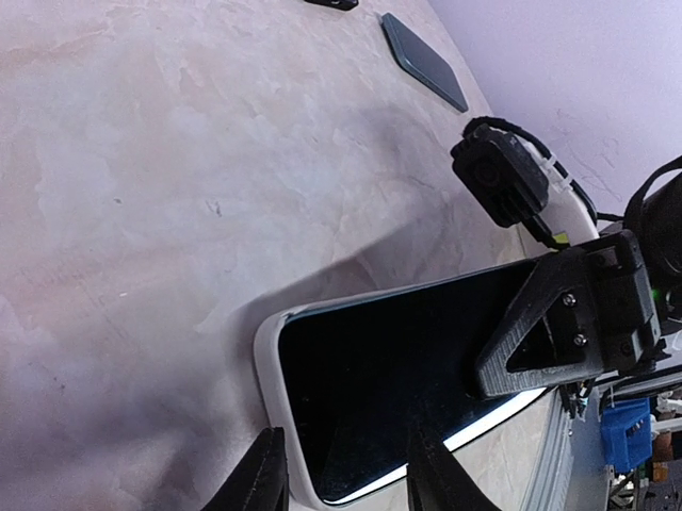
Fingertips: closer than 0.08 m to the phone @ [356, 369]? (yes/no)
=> Yes.
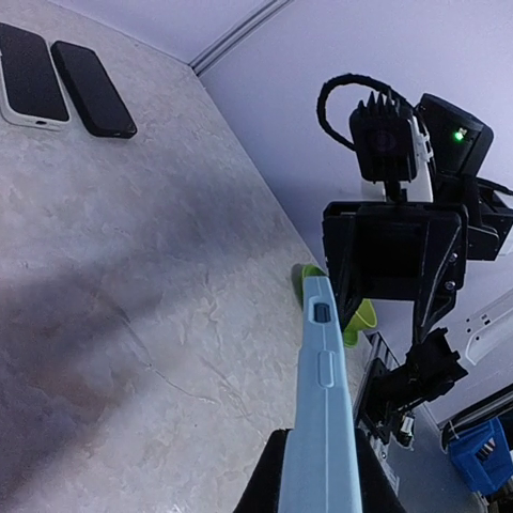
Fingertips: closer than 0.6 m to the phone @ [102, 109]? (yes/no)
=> Yes.
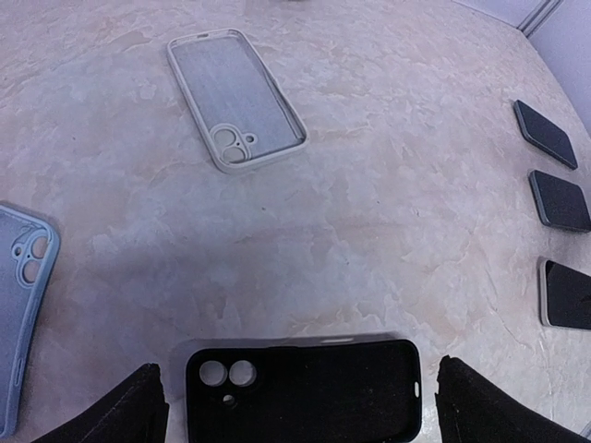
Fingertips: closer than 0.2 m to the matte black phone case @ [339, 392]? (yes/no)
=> Yes.
